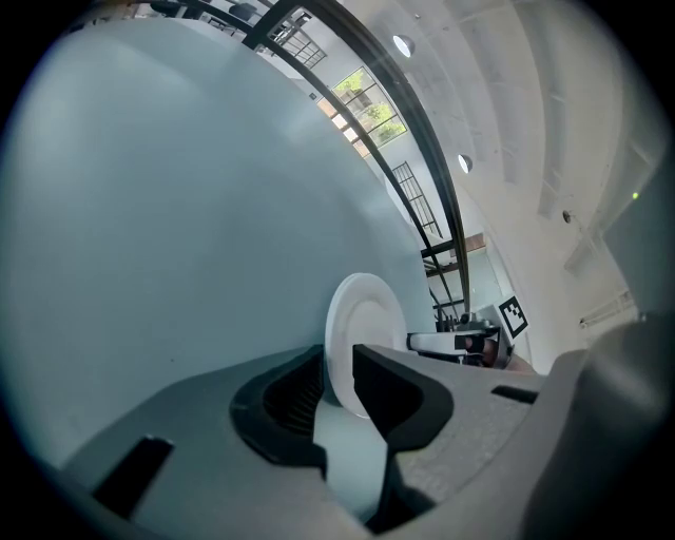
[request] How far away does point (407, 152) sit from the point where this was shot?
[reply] 245.0 in
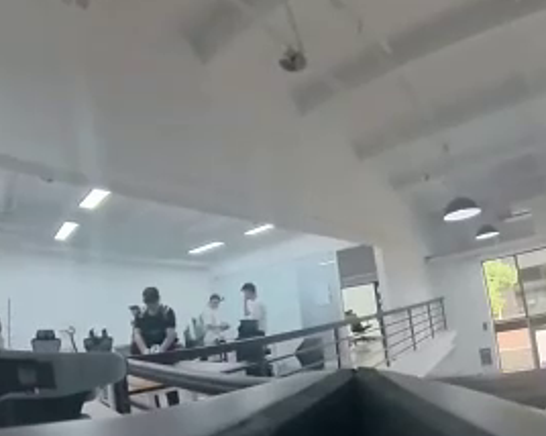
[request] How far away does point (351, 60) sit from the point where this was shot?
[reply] 126.1 in
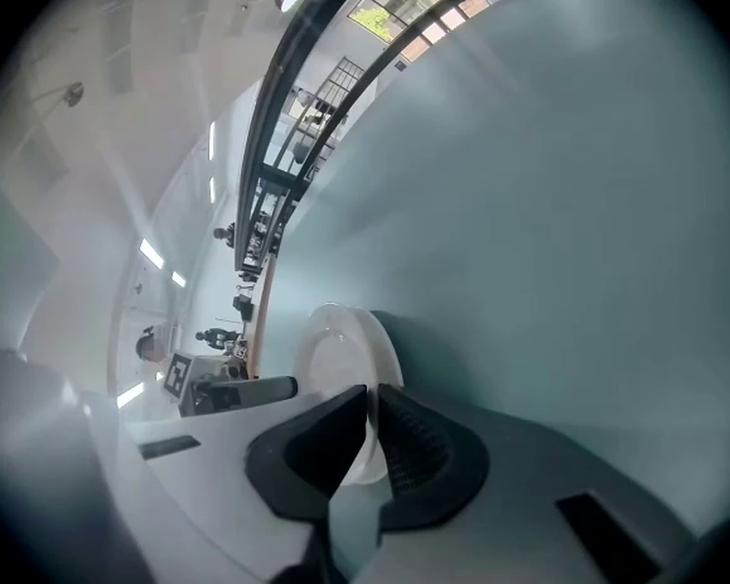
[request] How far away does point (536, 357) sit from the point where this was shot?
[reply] 2.5 in
